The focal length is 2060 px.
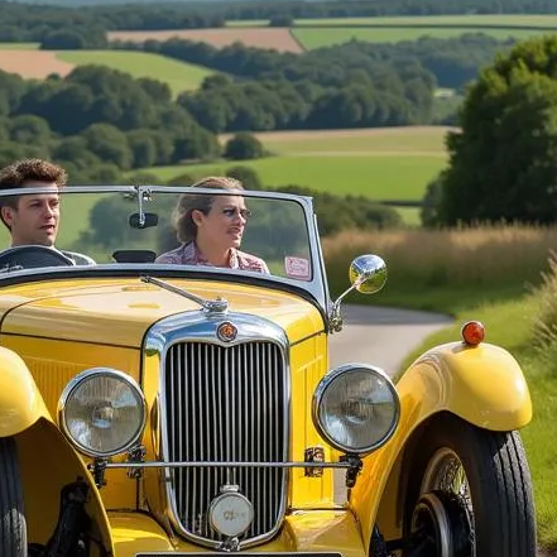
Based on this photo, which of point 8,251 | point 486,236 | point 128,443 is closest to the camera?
point 128,443

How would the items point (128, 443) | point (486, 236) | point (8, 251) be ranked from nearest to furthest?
point (128, 443), point (8, 251), point (486, 236)

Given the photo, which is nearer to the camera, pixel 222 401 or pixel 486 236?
pixel 222 401

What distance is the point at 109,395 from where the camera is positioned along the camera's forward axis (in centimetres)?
769

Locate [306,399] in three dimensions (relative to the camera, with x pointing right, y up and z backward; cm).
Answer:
(11, -48, -816)

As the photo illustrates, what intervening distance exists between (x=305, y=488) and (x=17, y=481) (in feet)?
3.92

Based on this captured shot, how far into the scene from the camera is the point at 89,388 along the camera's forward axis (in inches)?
303

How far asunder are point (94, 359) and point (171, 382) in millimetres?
331

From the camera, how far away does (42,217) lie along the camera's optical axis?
9.59 metres

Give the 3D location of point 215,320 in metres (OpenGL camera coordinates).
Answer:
(-0.24, -0.16, -7.92)

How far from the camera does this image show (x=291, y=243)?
944 centimetres

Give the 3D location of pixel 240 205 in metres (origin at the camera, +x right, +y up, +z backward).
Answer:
(-0.17, 0.34, -9.52)

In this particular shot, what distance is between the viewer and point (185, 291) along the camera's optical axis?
8632 mm

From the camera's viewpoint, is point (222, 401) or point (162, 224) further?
point (162, 224)

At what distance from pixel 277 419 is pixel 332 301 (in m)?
1.28

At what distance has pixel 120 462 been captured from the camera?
7.73 m

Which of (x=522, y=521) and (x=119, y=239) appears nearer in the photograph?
(x=522, y=521)

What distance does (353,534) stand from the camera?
7.89 meters

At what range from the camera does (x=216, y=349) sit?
311 inches

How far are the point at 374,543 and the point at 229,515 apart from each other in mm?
689

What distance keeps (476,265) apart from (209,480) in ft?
139

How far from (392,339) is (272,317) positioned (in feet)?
77.7

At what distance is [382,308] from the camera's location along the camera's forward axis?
1738 inches
